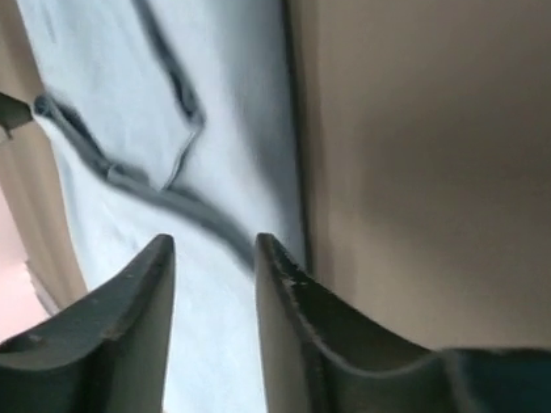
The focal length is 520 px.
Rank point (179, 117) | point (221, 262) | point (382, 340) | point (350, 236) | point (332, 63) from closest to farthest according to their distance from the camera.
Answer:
point (382, 340)
point (332, 63)
point (350, 236)
point (179, 117)
point (221, 262)

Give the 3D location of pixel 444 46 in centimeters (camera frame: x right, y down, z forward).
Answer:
(3.5, -3.3, 10.9)

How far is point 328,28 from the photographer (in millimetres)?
130

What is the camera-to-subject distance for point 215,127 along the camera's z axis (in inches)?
6.94

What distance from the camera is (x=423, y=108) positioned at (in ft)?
0.392

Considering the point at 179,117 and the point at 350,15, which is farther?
the point at 179,117

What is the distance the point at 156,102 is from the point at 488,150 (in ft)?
0.431

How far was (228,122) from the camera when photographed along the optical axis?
16.9cm

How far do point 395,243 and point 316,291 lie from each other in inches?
2.00

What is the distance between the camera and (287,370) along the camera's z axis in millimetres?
79

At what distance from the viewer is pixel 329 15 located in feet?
0.419

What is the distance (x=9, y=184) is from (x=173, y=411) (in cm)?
49.4

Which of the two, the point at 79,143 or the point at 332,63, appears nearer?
the point at 332,63

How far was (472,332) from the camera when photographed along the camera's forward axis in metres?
0.138

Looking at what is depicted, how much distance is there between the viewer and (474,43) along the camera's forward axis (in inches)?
4.08

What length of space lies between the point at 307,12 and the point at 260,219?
0.245 feet

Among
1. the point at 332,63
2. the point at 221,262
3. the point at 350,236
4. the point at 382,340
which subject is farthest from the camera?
the point at 221,262

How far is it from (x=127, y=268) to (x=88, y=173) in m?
0.192

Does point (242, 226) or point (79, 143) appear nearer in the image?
point (242, 226)

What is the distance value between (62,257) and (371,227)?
1.709ft

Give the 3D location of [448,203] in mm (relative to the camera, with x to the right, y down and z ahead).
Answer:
(41, -1, 126)

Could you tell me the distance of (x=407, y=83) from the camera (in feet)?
0.392

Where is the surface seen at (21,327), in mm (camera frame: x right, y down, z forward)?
(-503, 240, 987)
